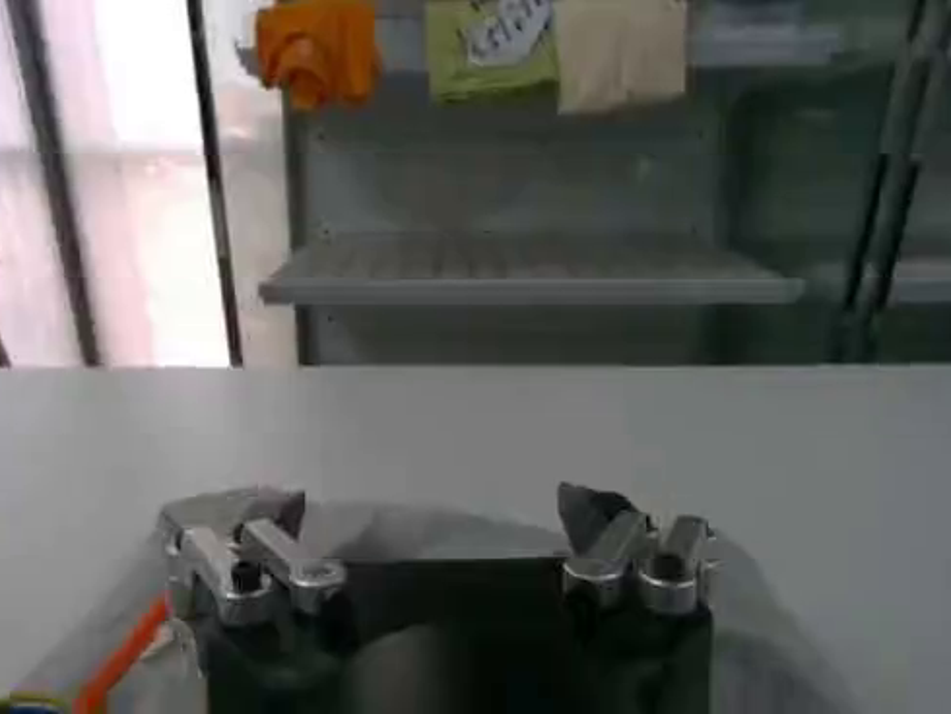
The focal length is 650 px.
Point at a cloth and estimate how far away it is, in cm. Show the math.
Location: (618, 35)
Edges: (557, 57), (686, 57)
Size in pixels = 686 - 557 = 129 px
Real size ~ 18.9 cm
Depth = focal length * real size / size in pixels = 650 * 18.9 / 129 = 95.2 cm
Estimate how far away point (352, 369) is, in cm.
55.0
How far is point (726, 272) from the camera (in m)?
1.097
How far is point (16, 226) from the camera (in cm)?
174.9
